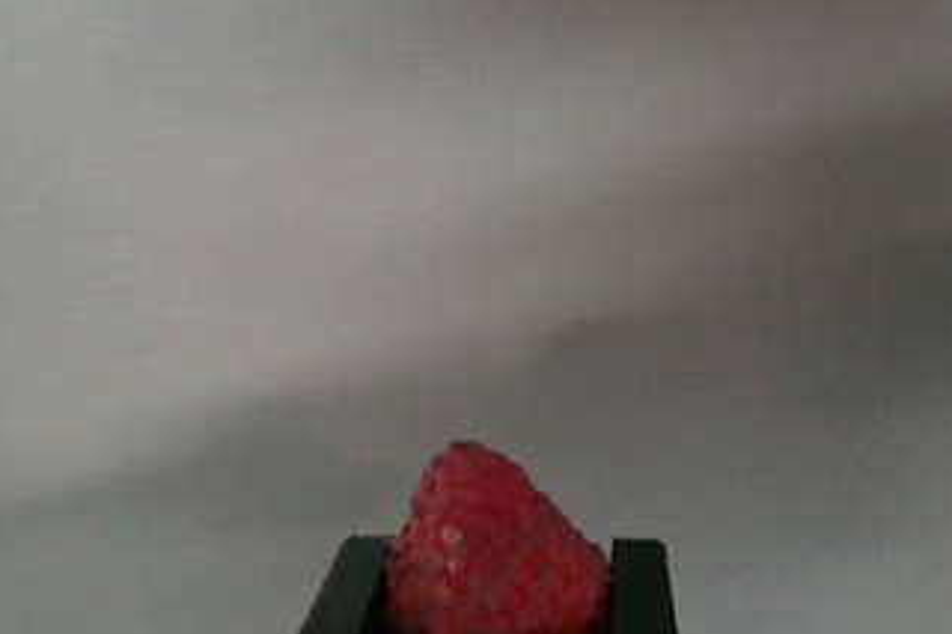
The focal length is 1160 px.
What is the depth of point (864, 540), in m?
0.220
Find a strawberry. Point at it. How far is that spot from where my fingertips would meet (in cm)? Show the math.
Where the fingertips would meet: pixel (499, 606), depth ~ 16.4 cm
Strawberry: pixel (498, 587), depth ~ 13.5 cm
Ahead = object depth - fingertip depth = 13.5 - 16.4 = -2.9 cm
Right of the fingertips ~ 0.2 cm
Down from the fingertips ~ -1.3 cm
Total distance = sqrt(ahead**2 + right**2 + down**2) = sqrt((-2.9)**2 + 0.2**2 + (-1.3)**2) = 3.2 cm
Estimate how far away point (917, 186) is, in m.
0.196
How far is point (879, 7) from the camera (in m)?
0.187
